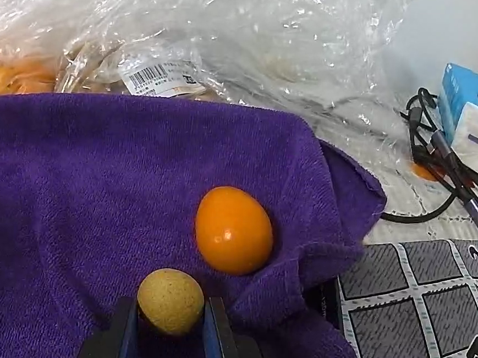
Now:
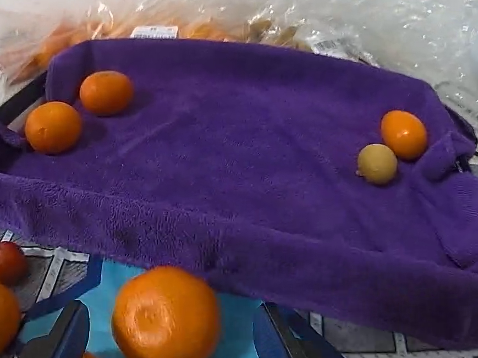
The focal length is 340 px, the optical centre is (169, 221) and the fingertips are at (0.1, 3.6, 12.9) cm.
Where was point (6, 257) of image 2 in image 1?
out of view
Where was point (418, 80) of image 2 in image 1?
[294, 109]
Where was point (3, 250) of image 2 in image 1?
out of view
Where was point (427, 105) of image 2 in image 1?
[296, 160]
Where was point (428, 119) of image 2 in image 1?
[290, 192]
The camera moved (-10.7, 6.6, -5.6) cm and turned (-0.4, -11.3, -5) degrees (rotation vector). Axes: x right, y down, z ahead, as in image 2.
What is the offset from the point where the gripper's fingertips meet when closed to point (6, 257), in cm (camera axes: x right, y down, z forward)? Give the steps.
Same point in image 1: out of view, so can't triangulate
Depth by eye ~ 15.5 cm
Right of the camera ~ -8.1 cm
Down from the camera ~ 1.8 cm
Offset = (right, down, depth) - fingertips = (-8.1, 1.8, 15.5) - (0.1, 3.6, 12.9) = (-8.2, -1.8, 2.6) cm
Between the fingers? no
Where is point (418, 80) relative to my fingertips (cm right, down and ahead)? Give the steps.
Same point in image 1: (294, 109)
Lens distortion: too large to triangulate
Depth by eye ~ 20.7 cm
Right of the camera ~ 20.7 cm
Down from the camera ~ -11.8 cm
Offset = (right, down, depth) - fingertips = (20.7, -11.8, 20.7) - (0.1, 3.6, 12.9) = (20.6, -15.4, 7.8) cm
Between the fingers? no
